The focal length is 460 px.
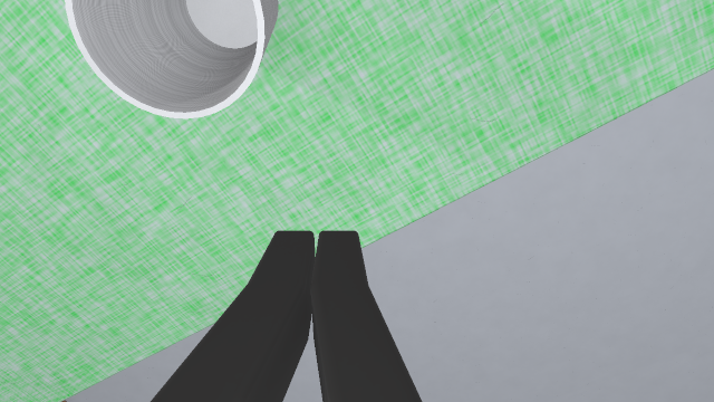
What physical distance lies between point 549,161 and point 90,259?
0.983 meters

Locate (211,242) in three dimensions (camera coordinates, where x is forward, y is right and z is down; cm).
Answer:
(36.7, -11.6, 3.3)

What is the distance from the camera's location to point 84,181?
0.345 m

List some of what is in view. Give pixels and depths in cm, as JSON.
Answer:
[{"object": "cup", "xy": [174, 49], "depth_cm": 25.7}]

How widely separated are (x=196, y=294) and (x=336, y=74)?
223mm

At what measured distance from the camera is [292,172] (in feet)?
1.102

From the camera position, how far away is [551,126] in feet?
1.030

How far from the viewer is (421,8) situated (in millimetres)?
282

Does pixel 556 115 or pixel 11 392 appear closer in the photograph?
pixel 556 115

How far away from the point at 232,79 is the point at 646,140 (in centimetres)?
109.3

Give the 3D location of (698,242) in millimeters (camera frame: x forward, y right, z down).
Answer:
(1172, 873, 107)

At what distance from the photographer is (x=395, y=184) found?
0.338m

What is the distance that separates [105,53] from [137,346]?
0.305 metres

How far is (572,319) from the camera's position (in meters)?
1.302

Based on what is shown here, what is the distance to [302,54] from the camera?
0.297m

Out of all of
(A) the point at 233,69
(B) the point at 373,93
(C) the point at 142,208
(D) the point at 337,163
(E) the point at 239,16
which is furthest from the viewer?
(C) the point at 142,208

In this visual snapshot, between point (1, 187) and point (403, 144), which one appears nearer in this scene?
point (403, 144)

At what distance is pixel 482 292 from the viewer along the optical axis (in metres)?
1.266
